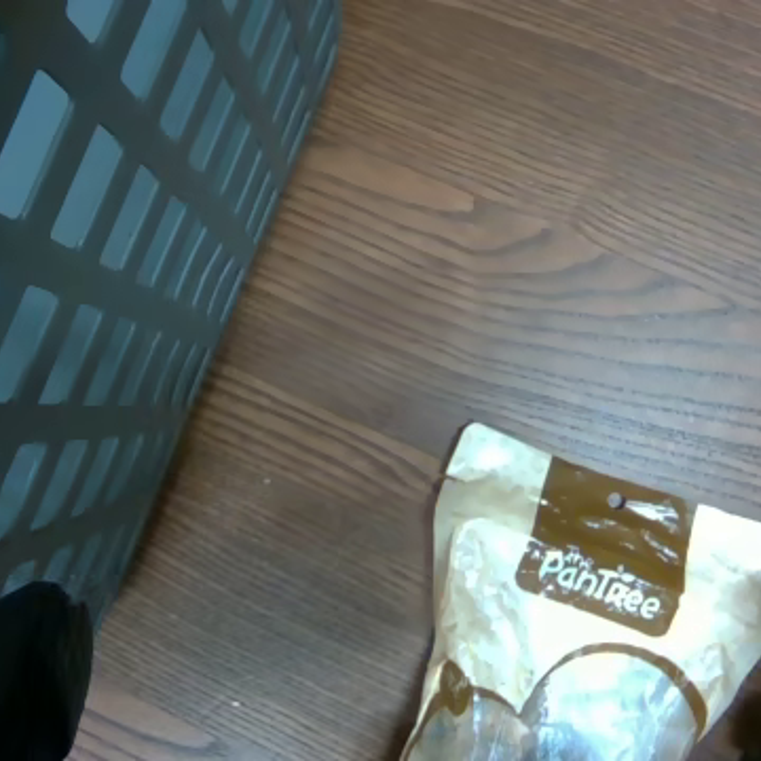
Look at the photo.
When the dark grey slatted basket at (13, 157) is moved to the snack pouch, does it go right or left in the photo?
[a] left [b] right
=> b
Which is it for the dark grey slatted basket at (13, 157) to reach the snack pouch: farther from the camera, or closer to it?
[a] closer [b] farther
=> b
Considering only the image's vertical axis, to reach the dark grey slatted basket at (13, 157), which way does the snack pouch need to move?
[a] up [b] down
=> a
